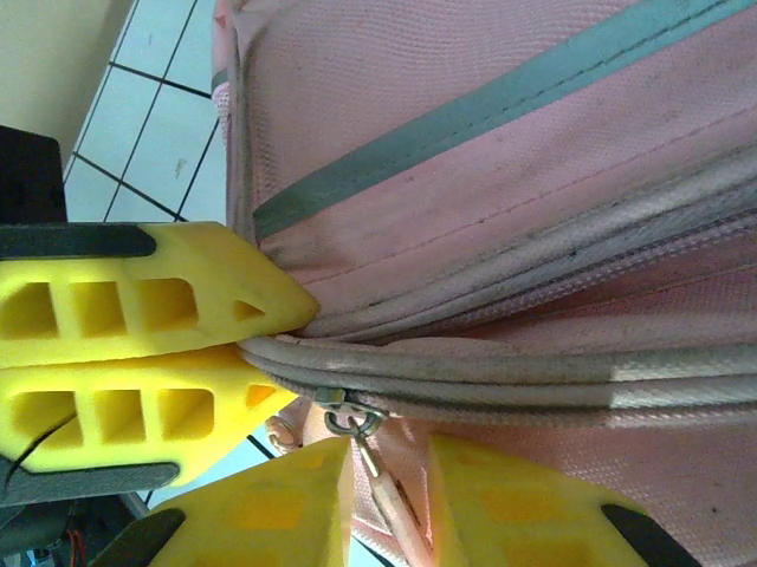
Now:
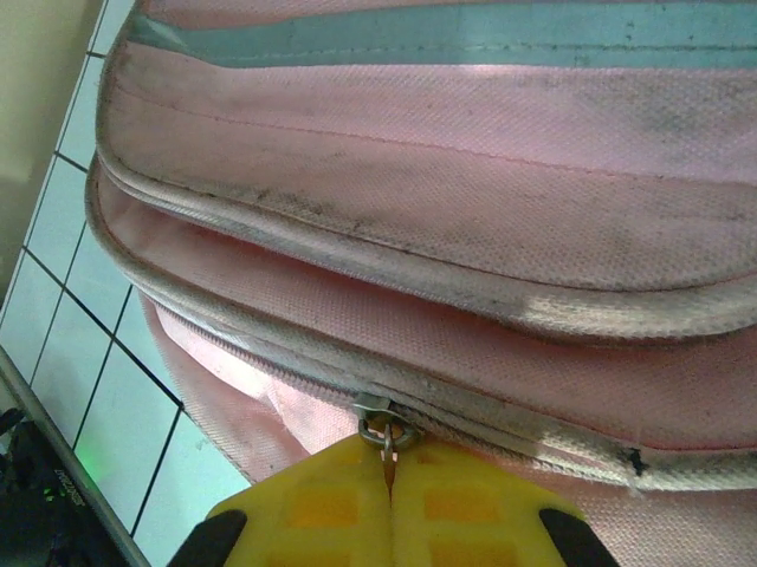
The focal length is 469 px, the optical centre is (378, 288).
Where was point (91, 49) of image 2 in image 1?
[114, 60]
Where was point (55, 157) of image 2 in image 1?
[73, 158]
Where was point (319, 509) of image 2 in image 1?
on the gripper
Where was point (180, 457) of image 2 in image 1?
hidden
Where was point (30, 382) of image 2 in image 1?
hidden
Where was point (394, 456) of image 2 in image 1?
on the gripper
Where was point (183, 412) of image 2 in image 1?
hidden
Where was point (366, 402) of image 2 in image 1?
moved
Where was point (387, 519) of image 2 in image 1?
on the gripper
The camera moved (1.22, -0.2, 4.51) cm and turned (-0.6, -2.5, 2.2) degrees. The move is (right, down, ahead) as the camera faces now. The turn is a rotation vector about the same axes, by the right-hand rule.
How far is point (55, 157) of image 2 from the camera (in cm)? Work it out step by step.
Match in image 1: (73, 158)
Lens distortion: small
Corrected for the turn = (73, 158) rotated by (0.6, 2.5, -2.2) degrees = (96, 167)
Shift in x = 96 − 55 = 41 px
Pixels from centre = 96 − 378 = -282 px
Depth = (focal length × move right − pixels from centre × move ahead) / shift = (469 × 1.22 − (-282) × 4.51) / 41 = (572.18 − (-1271.82)) / 41 = 1844 / 41 = 45.0 cm
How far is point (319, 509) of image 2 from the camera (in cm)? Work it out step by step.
Match in image 1: it moves with the camera, so can't triangulate
Depth by eye ≈ 6.4 cm
